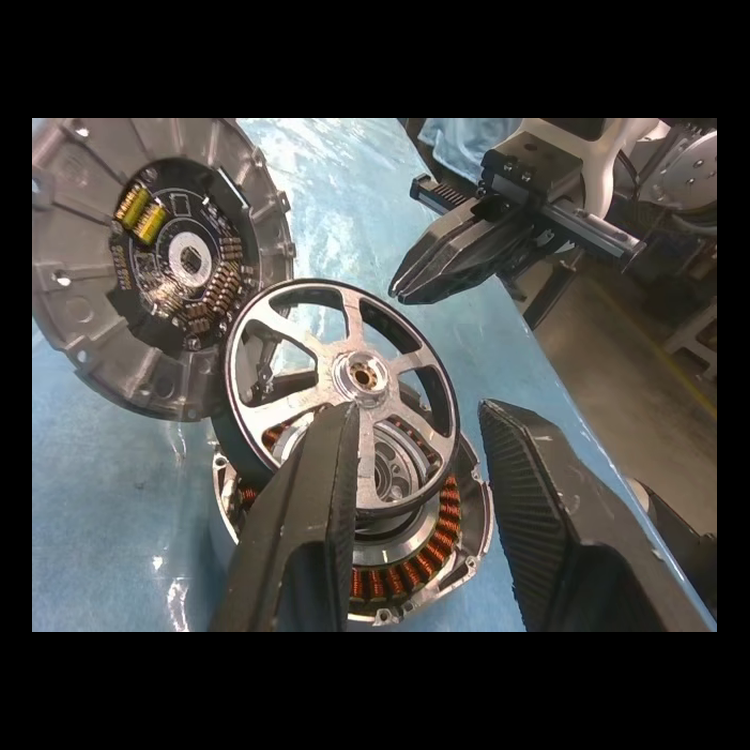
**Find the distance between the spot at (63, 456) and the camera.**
Looks like 14.1 cm.

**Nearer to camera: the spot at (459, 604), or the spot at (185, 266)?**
The nearer one is the spot at (185, 266).

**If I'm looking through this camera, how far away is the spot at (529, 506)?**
Maybe 6.9 cm.

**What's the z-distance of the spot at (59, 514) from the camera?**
12.9 cm or so.

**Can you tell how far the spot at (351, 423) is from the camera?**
8.8 cm from the camera.

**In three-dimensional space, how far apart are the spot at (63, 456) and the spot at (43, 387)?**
The distance is about 3.4 cm.

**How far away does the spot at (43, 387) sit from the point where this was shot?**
I'd estimate 15.6 cm.

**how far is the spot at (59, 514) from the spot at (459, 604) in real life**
Around 14.0 cm, point to point.

